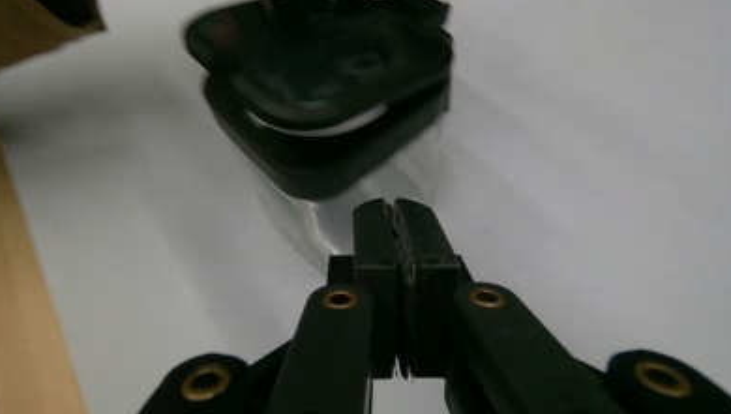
In camera coordinates, pixel 44,349 has a depth of 17.8 centimeters.
The vector from pixel 321,229 to pixel 686,34 has a length of 26.8 centimeters.
Pixel 321,229 sits 20.3 centimeters from the camera.
Between pixel 720,351 and pixel 250,293, the distance is 19.6 centimeters.
The distance from pixel 29,375 to pixel 44,349 is 1.1 centimeters.
Comparing how far pixel 250,293 and pixel 686,34 are from the camera, the farther is pixel 686,34.
From where the picture was taken, pixel 29,375 is about 17.2 centimeters away.
